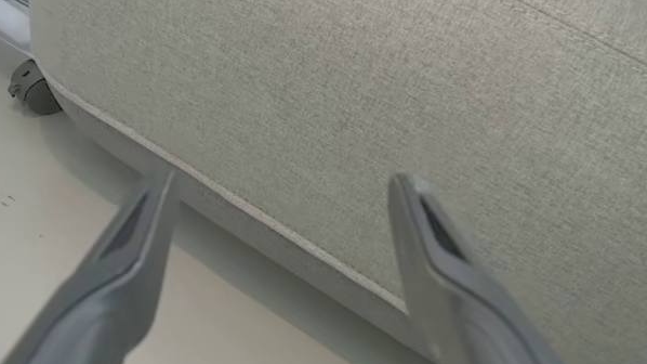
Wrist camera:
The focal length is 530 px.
The photo places the spot at (462, 49) at a depth of 28.6 centimetres.
The straight-line distance between the spot at (416, 61) and the spot at (234, 250) is 28.9 centimetres.
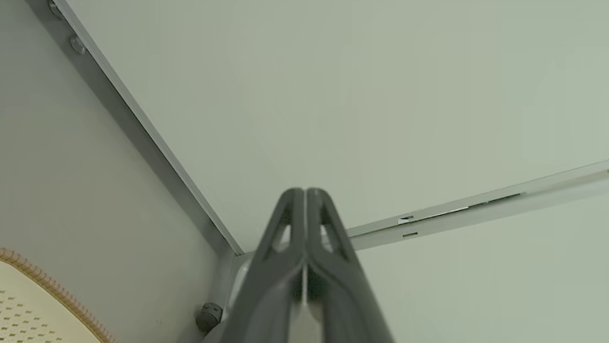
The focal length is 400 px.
The photo places the spot at (564, 253) at a depth of 95.2 centimetres.
The straight-line distance between the spot at (439, 304) and the spot at (451, 312) is 4.7 centimetres.
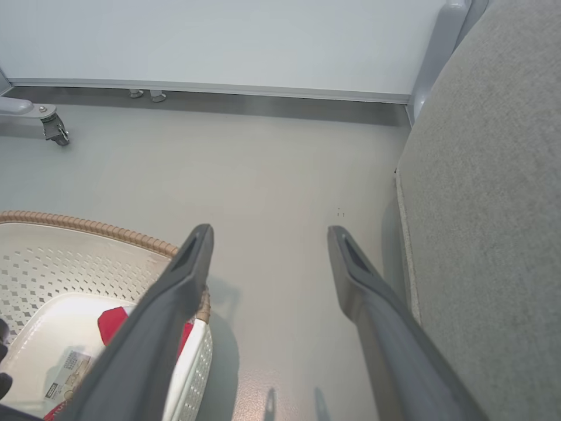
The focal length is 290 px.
The photo places the spot at (415, 47) at a depth of 49.9 centimetres.
The straight-line distance between the spot at (480, 64) and the grey seat located at (529, 204) is 13.0 centimetres.
